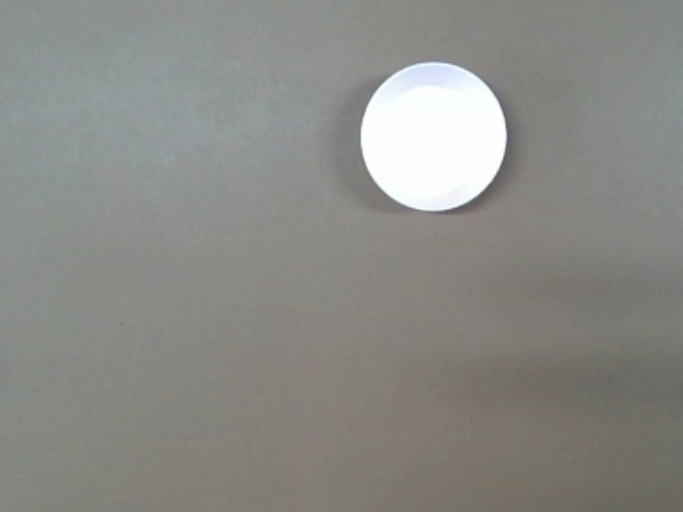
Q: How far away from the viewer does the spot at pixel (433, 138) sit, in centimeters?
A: 60.5 cm
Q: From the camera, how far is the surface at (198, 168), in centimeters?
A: 63.2 cm
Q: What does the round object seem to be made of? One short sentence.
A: It looks like smooth plastic or ceramic, though it's hard to be sure which.
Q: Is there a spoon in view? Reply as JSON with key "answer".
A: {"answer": "no"}
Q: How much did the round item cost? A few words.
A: Can't tell from the photo.
